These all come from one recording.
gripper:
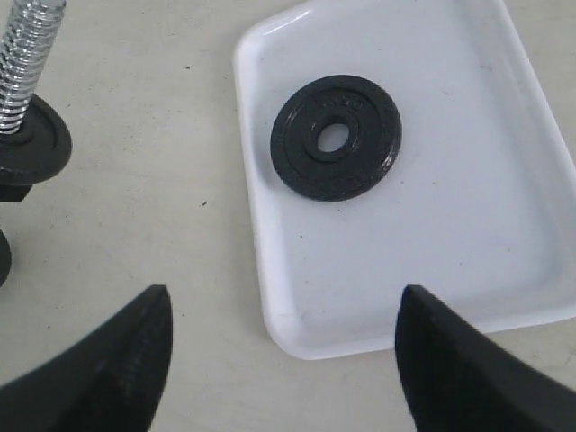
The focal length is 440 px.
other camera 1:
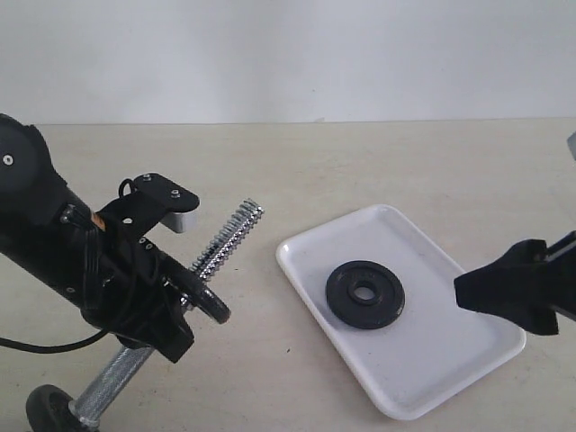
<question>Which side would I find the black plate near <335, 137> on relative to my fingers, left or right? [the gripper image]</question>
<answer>right</answer>
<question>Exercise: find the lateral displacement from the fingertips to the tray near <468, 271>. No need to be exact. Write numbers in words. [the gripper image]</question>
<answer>right: eleven centimetres</answer>
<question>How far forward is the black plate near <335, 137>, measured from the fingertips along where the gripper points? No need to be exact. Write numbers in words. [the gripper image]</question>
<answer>twenty-one centimetres</answer>
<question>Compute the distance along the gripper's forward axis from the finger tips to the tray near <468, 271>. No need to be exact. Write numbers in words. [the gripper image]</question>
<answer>thirteen centimetres</answer>
